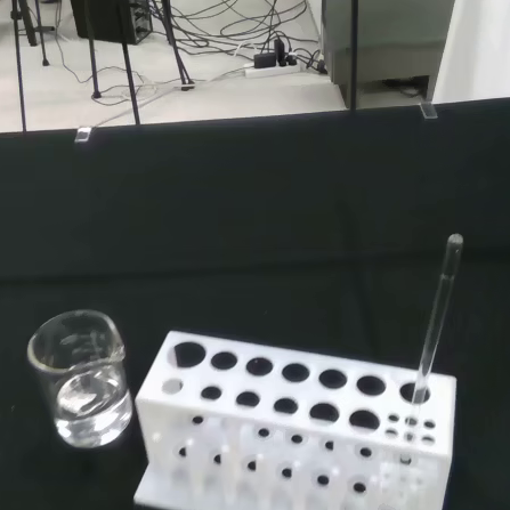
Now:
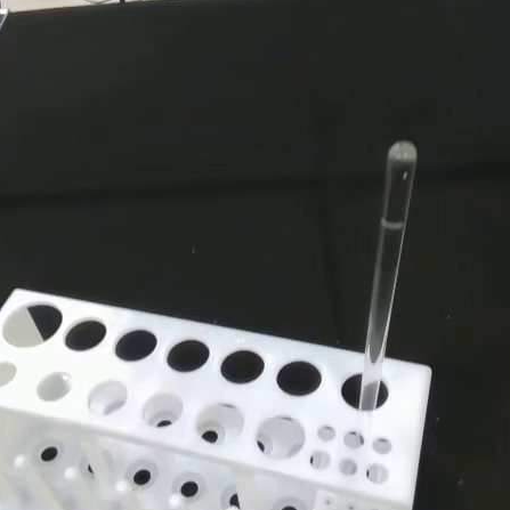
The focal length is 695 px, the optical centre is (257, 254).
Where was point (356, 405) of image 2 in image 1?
[410, 401]
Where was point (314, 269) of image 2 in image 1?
[357, 324]
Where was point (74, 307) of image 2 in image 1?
[214, 343]
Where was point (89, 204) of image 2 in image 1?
[182, 278]
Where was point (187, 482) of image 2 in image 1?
[285, 467]
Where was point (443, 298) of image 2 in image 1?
[452, 344]
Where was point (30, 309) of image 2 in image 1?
[176, 347]
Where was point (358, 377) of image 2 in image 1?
[411, 384]
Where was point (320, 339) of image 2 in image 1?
hidden
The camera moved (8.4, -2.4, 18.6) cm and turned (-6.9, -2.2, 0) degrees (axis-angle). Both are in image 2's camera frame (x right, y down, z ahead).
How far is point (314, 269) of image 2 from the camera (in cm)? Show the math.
Same point in image 1: (357, 324)
Lens distortion: small
Without the rotation = (357, 324) rotated by (6.9, 2.2, 0) degrees = (384, 240)
Shift in x = 384 − 314 = 70 px
Pixels from centre = 384 − 257 = 127 px
Depth = (focal length × move right − pixels from centre × move ahead) / shift = (695 × 8.4 − 127 × 18.6) / 70 = (5838 − 2362.2) / 70 = 3475.8 / 70 = 49.7 cm
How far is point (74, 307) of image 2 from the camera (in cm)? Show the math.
Same point in image 1: (214, 343)
Lens distortion: small
Without the rotation = (214, 343) rotated by (6.9, 2.2, 0) degrees = (241, 259)
Shift in x = 241 − 74 = 167 px
Pixels from centre = 241 − 257 = -16 px
Depth = (focal length × move right − pixels from centre × move ahead) / shift = (695 × 8.4 − (-16) × 18.6) / 167 = (5838 − (-297.6)) / 167 = 6135.6 / 167 = 36.7 cm
